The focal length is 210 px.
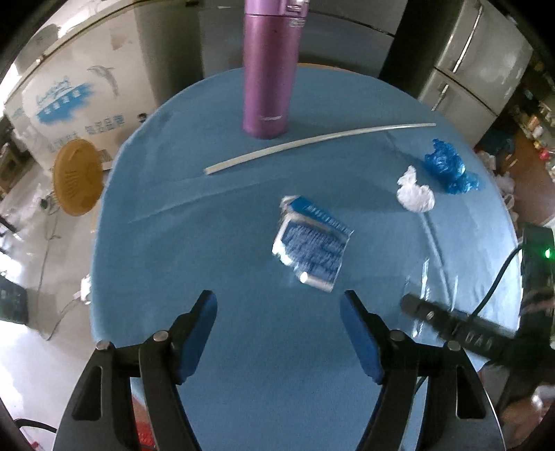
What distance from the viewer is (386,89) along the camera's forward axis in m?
0.428

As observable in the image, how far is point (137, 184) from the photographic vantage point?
21.9 centimetres

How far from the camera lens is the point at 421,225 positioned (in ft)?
0.796

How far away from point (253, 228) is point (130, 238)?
13.6 centimetres

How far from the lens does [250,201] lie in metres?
0.225

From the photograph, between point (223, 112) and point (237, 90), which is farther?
point (237, 90)

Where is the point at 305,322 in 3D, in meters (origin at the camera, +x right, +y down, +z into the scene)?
(0.025, 0.077, 0.181)

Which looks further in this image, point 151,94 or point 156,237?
point 151,94

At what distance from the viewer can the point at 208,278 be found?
187 mm

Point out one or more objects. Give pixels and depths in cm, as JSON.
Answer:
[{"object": "long white strip", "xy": [312, 140], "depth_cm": 27.8}, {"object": "purple bottle", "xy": [269, 69], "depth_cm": 17.7}, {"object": "torn blue-and-silver wrapper", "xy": [312, 243], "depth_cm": 19.4}, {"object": "round blue table", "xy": [208, 243], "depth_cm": 20.1}, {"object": "crumpled white tissue", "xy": [415, 194], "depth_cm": 22.7}]

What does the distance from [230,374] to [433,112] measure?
788 millimetres

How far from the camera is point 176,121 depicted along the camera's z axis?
0.275 m

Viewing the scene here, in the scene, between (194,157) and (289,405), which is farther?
(194,157)

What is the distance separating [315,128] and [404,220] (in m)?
0.186

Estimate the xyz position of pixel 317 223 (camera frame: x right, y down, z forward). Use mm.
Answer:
(39, -14, 203)

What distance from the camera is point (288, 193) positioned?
0.235m

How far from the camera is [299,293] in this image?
19.1cm

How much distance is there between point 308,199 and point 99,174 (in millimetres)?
988
